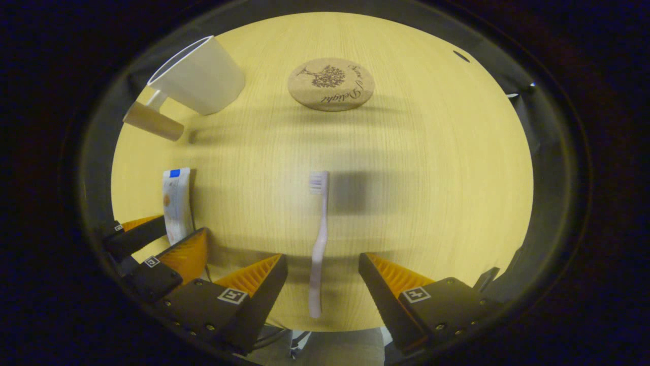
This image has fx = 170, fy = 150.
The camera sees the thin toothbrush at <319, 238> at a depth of 141 mm.
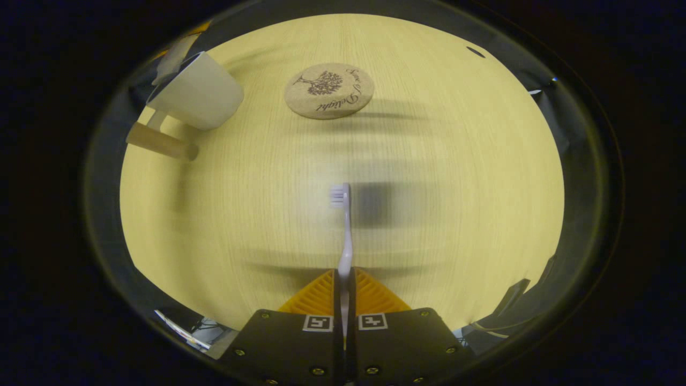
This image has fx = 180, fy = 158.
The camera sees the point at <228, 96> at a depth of 120 mm.
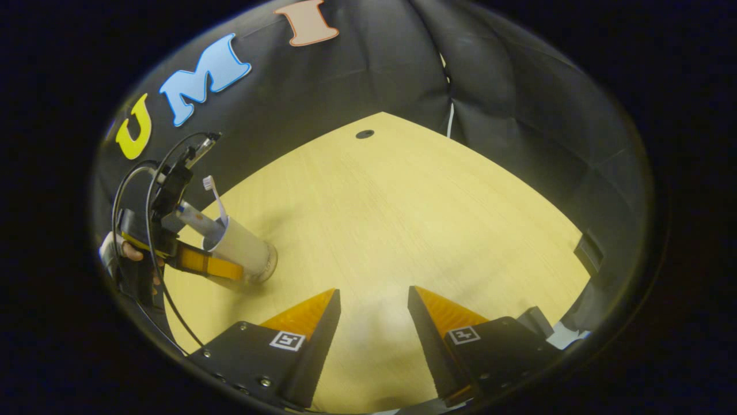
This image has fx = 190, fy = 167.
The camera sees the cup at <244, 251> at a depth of 234 mm.
